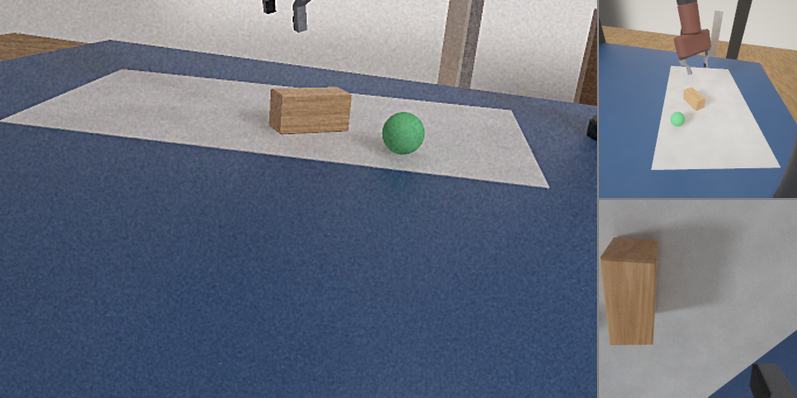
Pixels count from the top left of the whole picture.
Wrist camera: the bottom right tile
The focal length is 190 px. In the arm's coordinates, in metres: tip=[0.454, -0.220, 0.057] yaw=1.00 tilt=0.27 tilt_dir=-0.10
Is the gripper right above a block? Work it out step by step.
Block: pixel (630, 290)
Going straight down, the gripper lands at: (667, 257)
Gap right in the image ≈ -0.027 m
Gap up in the image ≈ -0.006 m
Image right, in the arm's axes = (cos(yaw), sin(yaw)) = (cos(1.00), sin(1.00)) = (0.540, 0.841)
Image up, in the arm's axes = (-sin(yaw), cos(yaw)) = (-0.841, 0.540)
Move = gap right × image right + gap up × image up = -0.027 × (0.540, 0.841) + (-0.006) × (-0.841, 0.540) = (-0.010, -0.026) m
Goal = tip + move = (0.454, -0.220) + (-0.010, -0.026) = (0.444, -0.246) m
Distance to move = √((-0.010)² + (-0.026)²) = 0.028 m
Lined up (within 0.02 m)? 0.028 ≥ 0.02, so no
